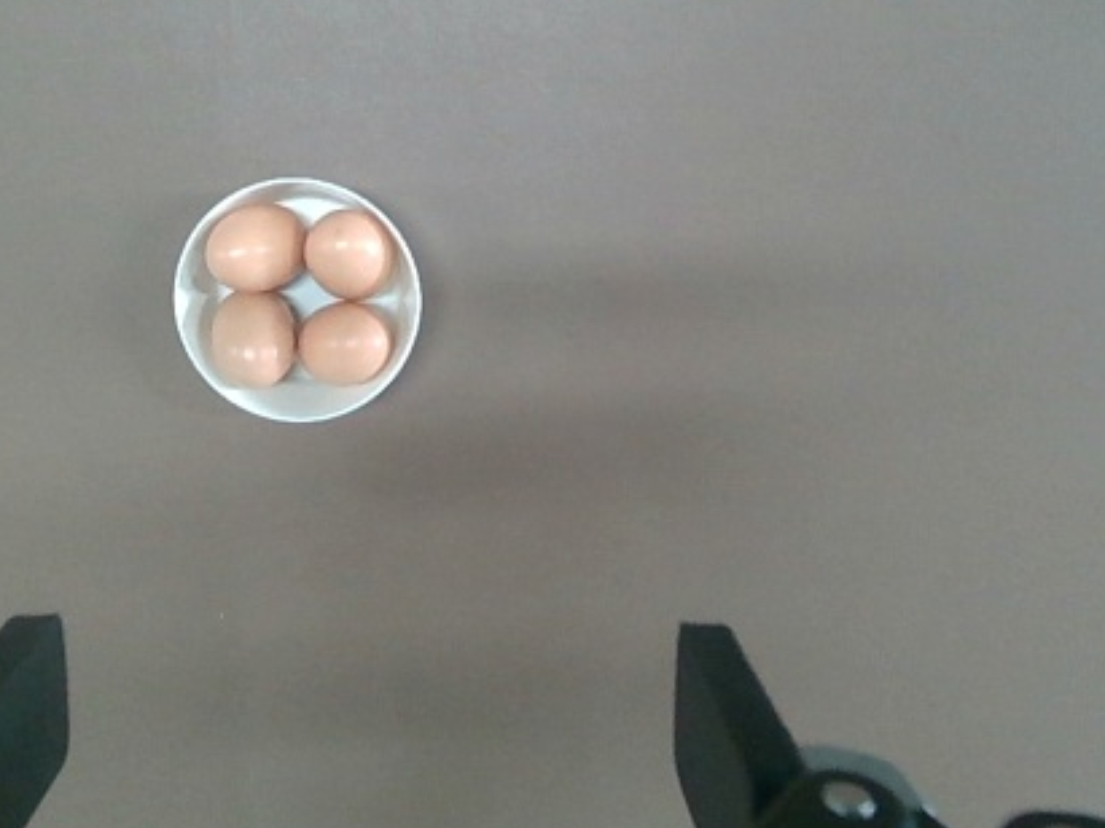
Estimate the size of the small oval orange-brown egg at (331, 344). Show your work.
Physical span ≈ 4.5 cm
Opposite edges: (299, 344), (391, 344)
Span in pixels = 391 - 299 = 92 px
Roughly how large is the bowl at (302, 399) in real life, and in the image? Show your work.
Physical span ≈ 12.1 cm
Opposite edges: (176, 299), (420, 299)
Span in pixels = 420 - 176 = 244 px
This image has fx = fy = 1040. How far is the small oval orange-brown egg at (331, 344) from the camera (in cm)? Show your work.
Distance from the camera = focal length × physical span / span in pixels = 1040 × 4.5 / 92 = 50.9 cm
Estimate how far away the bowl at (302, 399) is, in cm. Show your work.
Distance from the camera = focal length × physical span / span in pixels = 1040 × 12.1 / 244 = 51.6 cm
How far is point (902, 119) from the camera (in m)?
0.531
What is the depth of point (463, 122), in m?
0.534
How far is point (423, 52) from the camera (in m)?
0.529
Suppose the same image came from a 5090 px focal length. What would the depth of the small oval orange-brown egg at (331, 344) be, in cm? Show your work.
Distance from the camera = focal length × physical span / span in pixels = 5090 × 4.5 / 92 = 249.0 cm
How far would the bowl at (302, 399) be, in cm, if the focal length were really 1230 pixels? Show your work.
Distance from the camera = focal length × physical span / span in pixels = 1230 × 12.1 / 244 = 61.0 cm
